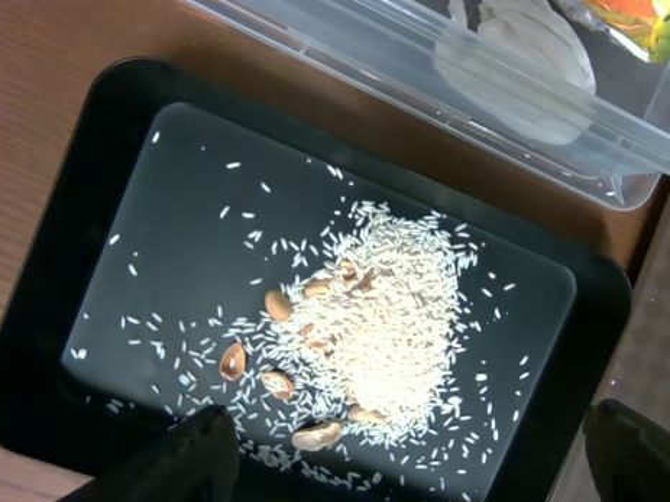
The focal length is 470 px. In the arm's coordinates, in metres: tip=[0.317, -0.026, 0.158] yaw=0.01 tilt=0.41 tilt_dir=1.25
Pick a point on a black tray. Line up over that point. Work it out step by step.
Black tray: at (38, 414)
Spot straight below the gripper: (363, 301)
Gap right in the image ≈ -0.163 m
Gap up in the image ≈ -0.054 m
Image right, in the arm's axes = (cos(yaw), sin(yaw)) = (cos(0.01), sin(0.01)) = (1.000, 0.010)
Image up, in the arm's axes = (-sin(yaw), cos(yaw)) = (-0.010, 1.000)
Move = gap right * image right + gap up * image up = -0.163 * (1.000, 0.010) + (-0.054) * (-0.010, 1.000) = (-0.162, -0.056) m
New position = tip + move = (0.317, -0.026) + (-0.162, -0.056) = (0.155, -0.082) m
Length of the move = sqrt((-0.162)^2 + (-0.056)^2) = 0.171 m
Lined up to begin with (within 0.02 m)? 0.171 >= 0.02, so no
